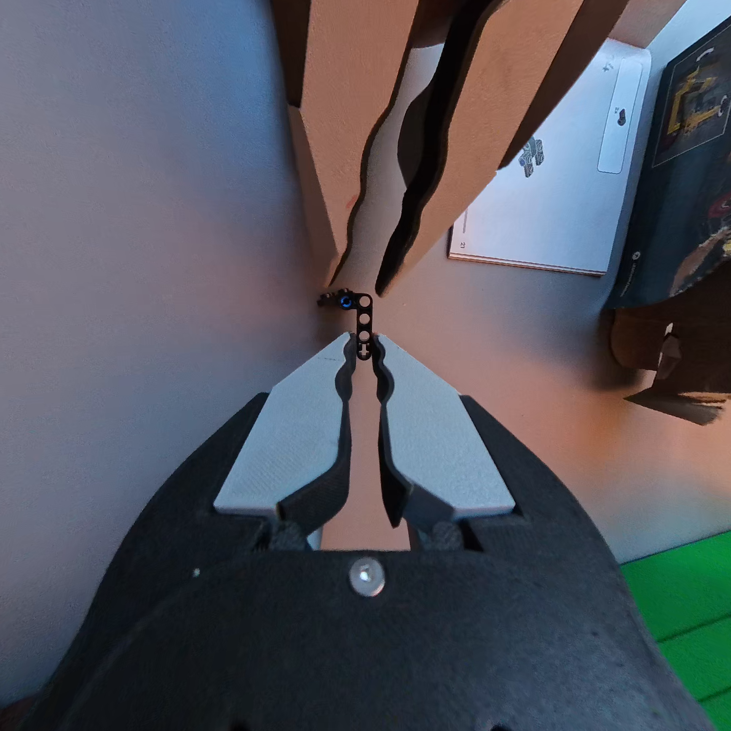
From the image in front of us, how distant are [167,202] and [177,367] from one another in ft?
0.252

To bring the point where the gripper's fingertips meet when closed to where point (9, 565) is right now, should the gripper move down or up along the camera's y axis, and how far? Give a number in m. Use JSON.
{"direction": "down", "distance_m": 0.113}

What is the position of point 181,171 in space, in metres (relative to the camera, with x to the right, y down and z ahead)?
(-0.084, -0.089, 0.140)

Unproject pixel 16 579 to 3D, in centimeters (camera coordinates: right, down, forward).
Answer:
(-17.5, 10.7, 15.4)

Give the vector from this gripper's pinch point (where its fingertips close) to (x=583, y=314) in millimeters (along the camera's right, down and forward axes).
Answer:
(135, -17, 36)

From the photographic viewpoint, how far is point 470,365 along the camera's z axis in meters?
0.181

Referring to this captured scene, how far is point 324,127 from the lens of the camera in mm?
86

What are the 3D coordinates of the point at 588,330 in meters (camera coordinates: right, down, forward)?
(0.140, -0.022, 0.192)

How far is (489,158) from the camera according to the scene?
101mm

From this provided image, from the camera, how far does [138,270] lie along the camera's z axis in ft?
0.470

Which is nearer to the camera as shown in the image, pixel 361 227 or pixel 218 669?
pixel 218 669

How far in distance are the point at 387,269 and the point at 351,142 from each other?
49 millimetres

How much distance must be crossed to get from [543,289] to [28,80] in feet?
0.853

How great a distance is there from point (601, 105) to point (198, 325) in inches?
9.59

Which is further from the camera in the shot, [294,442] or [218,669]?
[294,442]

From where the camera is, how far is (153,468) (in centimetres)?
15.8

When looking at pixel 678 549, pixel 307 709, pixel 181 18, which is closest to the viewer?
pixel 307 709

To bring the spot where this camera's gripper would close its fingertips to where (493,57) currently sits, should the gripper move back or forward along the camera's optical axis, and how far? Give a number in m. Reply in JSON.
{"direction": "back", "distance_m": 0.070}

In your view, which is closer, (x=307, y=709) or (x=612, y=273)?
(x=307, y=709)

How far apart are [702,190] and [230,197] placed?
22.8 cm

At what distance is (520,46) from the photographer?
3.24 inches

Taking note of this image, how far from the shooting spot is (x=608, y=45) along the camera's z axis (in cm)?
16.3

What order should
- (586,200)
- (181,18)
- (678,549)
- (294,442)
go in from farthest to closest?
(678,549) > (586,200) > (181,18) > (294,442)

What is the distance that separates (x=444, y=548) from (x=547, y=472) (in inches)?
1.31

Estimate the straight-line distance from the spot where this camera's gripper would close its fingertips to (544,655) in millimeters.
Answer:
126

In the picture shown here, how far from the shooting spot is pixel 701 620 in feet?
0.580

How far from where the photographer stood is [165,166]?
139mm
